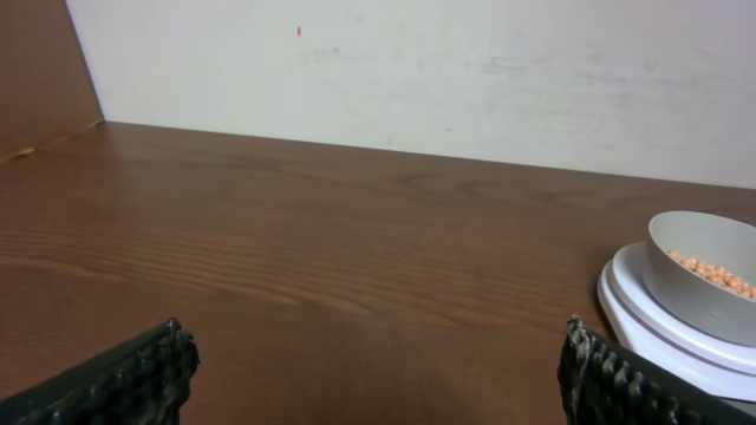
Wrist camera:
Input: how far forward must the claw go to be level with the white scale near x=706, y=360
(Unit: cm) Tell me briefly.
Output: The white scale: 12.3 centimetres.
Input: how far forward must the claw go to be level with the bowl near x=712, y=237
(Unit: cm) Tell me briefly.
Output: The bowl: 21.4 centimetres.
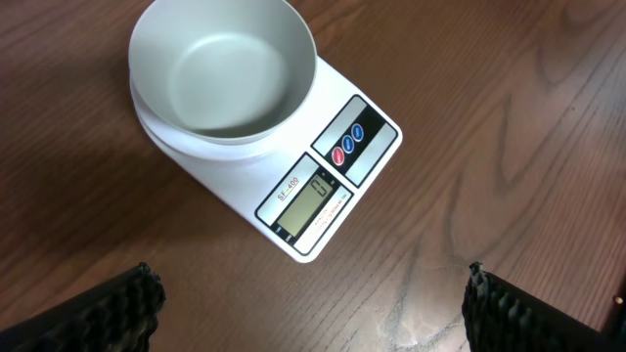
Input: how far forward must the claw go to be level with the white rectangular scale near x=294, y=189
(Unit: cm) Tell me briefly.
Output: The white rectangular scale: 15.9 centimetres.
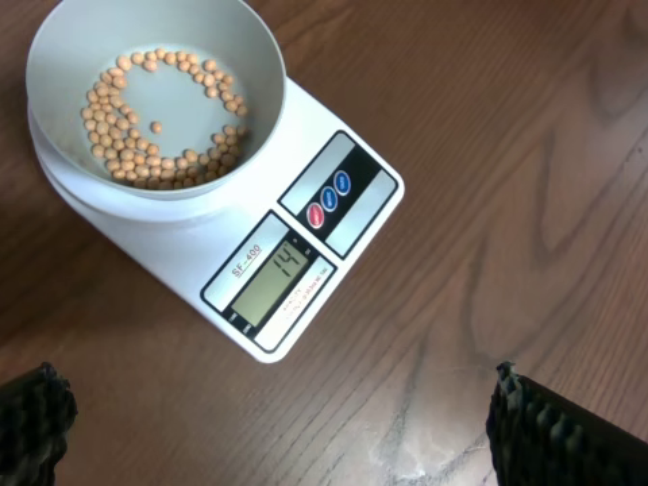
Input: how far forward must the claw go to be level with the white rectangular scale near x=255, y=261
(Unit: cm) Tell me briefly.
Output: The white rectangular scale: 15.9 centimetres.
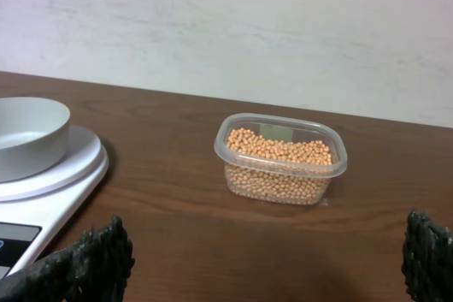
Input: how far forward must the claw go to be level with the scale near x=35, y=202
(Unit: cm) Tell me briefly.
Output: The scale: 15.4 centimetres.
